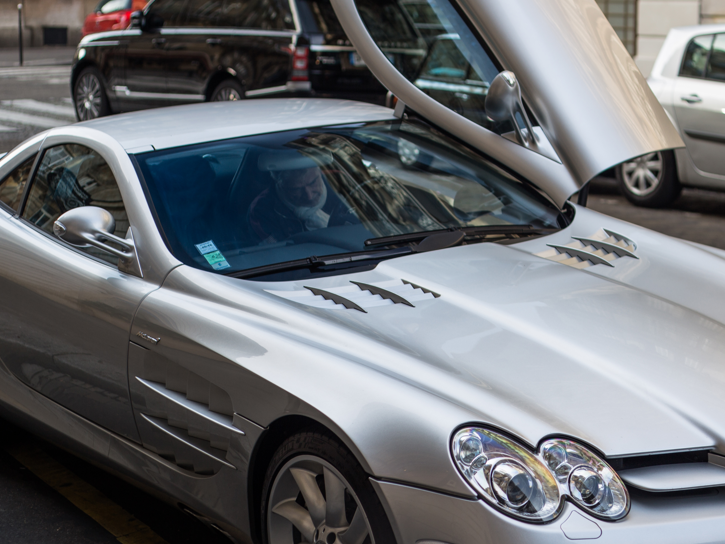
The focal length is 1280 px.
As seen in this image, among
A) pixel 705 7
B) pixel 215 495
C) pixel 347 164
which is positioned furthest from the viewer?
pixel 705 7

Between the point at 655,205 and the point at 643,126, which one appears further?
the point at 655,205

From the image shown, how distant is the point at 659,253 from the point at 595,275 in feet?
1.52

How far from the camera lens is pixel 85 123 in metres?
4.77

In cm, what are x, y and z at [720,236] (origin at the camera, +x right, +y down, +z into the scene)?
(273, -27, 965)

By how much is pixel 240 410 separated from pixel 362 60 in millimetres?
2403

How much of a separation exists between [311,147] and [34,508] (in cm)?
158

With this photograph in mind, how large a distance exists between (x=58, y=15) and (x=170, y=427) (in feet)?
114

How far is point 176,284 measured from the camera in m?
3.86

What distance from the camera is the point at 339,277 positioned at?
388 centimetres

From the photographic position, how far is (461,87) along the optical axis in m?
5.06

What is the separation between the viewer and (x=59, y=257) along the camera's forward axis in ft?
14.4

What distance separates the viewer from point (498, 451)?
296 cm

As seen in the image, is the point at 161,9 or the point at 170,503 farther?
the point at 161,9

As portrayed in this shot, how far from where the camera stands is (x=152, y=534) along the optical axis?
4.31 meters

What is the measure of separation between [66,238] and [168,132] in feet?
1.98

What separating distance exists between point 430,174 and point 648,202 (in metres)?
7.03

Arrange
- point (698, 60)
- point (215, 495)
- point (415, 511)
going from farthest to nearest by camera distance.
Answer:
point (698, 60) > point (215, 495) > point (415, 511)

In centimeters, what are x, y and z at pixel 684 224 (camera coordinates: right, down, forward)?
(260, -39, 1025)

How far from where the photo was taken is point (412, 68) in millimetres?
5223

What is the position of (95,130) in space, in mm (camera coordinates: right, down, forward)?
(-945, -501, 4605)

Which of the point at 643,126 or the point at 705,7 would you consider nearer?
the point at 643,126

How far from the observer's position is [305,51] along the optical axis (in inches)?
527
